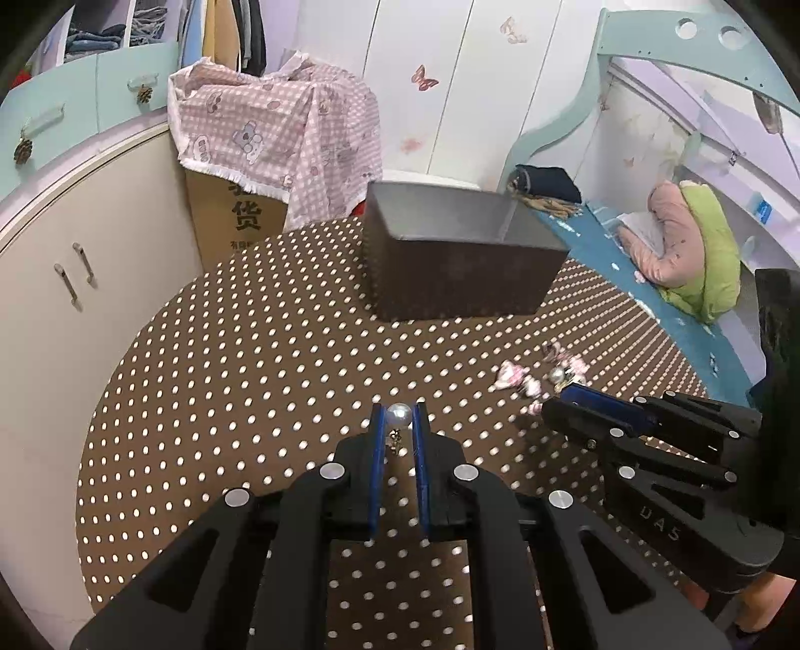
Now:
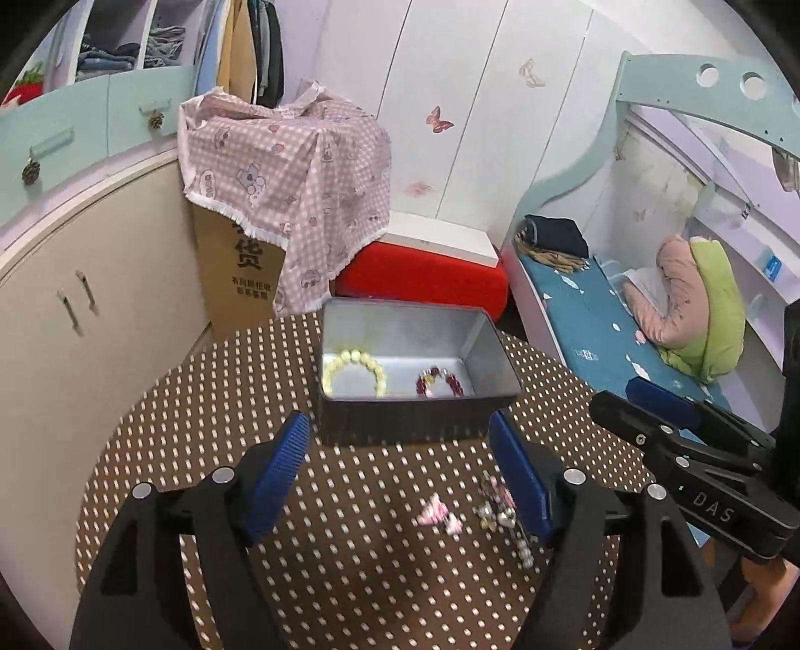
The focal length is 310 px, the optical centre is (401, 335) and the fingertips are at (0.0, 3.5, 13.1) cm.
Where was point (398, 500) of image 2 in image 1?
[469, 368]
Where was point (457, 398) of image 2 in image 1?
[521, 246]
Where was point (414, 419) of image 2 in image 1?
[475, 283]
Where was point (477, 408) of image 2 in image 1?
[535, 266]
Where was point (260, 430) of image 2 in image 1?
[307, 314]
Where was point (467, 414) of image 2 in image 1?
[525, 278]
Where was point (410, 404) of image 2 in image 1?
[479, 252]
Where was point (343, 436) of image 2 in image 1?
[400, 309]
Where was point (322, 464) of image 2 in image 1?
[383, 338]
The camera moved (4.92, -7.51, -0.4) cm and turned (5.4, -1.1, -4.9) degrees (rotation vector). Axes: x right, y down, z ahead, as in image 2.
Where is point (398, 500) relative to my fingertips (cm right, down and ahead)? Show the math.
Match in image 1: (469, 368)
Lens distortion: too large to triangulate
Depth ≈ 20.2 cm
Right of the camera ≈ -0.2 cm
Down from the camera ≈ 12.0 cm
Offset = (right, down, depth) − fingertips = (-0.2, 12.0, 20.2) − (0.0, 3.5, 13.1) = (-0.2, 8.5, 7.1) cm
Would closing now pinch that exact spot? no
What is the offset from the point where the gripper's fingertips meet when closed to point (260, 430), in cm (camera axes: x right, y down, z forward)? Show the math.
Match in image 1: (307, 314)
Lens distortion: too large to triangulate
Depth ≈ 21.8 cm
Right of the camera ≈ -11.1 cm
Down from the camera ≈ 7.5 cm
Offset = (right, down, depth) − fingertips = (-11.1, 7.5, 21.8) − (0.0, 3.5, 13.1) = (-11.1, 4.0, 8.7) cm
Would closing now pinch that exact spot? no
